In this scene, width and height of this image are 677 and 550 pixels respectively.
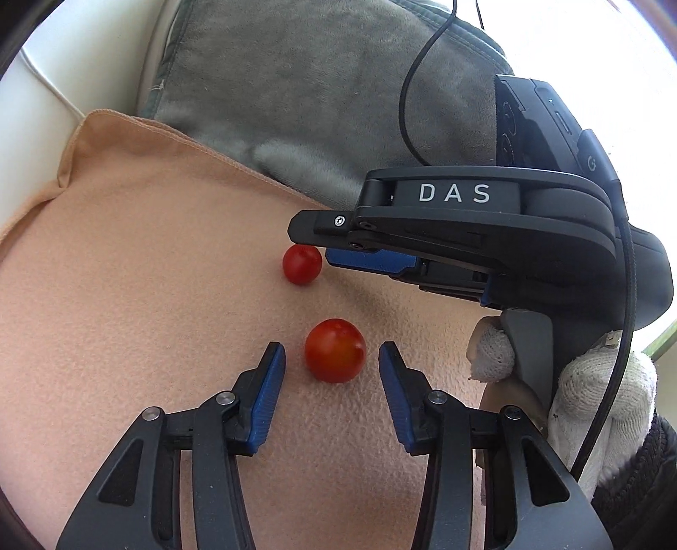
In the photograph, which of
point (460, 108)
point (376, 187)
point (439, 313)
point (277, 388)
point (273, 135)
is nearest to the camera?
point (376, 187)

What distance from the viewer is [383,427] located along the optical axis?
5.02 inches

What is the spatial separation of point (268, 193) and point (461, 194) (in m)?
0.163

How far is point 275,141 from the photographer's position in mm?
186

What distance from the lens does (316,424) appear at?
0.113 metres

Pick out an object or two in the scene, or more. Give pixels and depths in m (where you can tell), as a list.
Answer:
- white knit glove [600,393]
- larger tomato [334,350]: 0.118 m

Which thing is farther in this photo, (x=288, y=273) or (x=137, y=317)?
(x=288, y=273)

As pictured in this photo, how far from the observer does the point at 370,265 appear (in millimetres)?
151

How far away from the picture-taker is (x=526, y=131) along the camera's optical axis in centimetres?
6.7

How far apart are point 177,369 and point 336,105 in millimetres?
192

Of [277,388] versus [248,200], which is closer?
[277,388]

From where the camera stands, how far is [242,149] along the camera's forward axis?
18.5 cm

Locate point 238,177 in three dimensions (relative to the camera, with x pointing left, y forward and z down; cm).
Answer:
(7.3, 18.1, -8.1)

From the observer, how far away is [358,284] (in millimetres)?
186

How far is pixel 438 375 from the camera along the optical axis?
169mm

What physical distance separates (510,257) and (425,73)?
0.476ft

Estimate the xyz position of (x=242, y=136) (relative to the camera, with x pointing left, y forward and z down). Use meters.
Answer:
(0.074, 0.180, -0.118)

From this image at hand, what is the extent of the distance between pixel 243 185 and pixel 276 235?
0.169 feet
